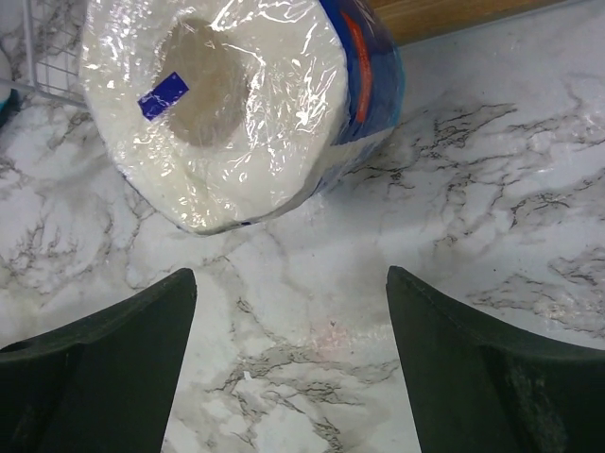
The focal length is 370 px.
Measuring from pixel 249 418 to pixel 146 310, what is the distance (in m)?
0.199

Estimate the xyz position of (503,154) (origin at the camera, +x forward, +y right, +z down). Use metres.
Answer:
(0.186, 0.100, -0.038)

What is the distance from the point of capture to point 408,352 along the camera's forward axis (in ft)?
0.397

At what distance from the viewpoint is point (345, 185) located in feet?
0.736

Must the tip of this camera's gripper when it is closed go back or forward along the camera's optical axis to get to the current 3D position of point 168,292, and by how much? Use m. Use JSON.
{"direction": "back", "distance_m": 0.028}

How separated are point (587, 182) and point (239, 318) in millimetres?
220

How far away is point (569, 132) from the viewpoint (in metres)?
0.173

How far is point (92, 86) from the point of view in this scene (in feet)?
0.456

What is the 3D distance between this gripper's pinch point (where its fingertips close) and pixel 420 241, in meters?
0.092

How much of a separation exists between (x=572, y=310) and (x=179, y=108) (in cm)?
19.7

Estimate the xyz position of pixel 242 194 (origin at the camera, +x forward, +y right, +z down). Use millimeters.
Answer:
(124, -21, -11)

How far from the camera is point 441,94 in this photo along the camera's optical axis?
0.647 feet

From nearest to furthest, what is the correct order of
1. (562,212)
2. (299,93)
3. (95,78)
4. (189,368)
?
(299,93) < (95,78) < (562,212) < (189,368)

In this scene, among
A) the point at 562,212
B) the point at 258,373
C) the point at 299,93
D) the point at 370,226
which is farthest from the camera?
the point at 258,373

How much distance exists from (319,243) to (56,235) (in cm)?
28.2

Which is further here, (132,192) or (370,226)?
(132,192)

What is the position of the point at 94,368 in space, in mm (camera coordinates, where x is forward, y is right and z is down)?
(79, -45, 30)

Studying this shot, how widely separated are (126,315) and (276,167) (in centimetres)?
6.0

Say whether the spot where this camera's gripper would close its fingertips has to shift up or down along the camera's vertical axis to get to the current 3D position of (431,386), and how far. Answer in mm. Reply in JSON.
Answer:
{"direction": "down", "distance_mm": 23}

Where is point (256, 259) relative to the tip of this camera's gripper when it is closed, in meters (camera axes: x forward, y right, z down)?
(0.107, -0.027, 0.001)

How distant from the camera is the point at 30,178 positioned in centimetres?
37.3

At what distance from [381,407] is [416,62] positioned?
200mm

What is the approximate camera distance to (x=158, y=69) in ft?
0.413

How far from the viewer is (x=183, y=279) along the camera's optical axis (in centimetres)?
13.6

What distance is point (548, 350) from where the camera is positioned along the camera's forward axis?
0.217ft

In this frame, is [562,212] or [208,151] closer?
[208,151]

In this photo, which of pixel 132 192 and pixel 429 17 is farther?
pixel 132 192
